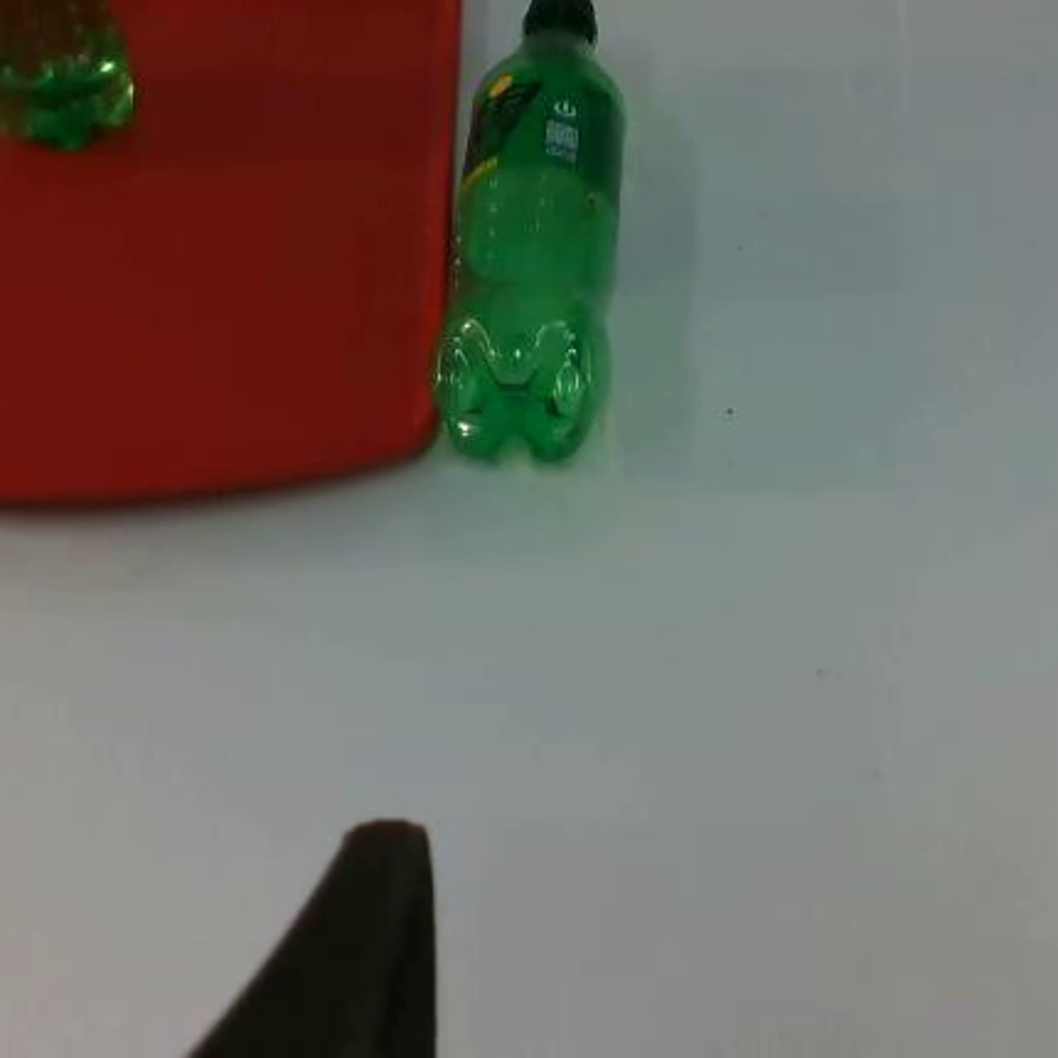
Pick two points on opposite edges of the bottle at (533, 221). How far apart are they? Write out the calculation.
True size ≈ 5.6 cm
Edges: (458, 217), (615, 227)
Size in pixels = √((615 − 458)² + (227 − 217)²) = 157 px
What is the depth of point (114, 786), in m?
0.444
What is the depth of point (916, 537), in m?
0.487
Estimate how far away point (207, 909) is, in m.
0.417
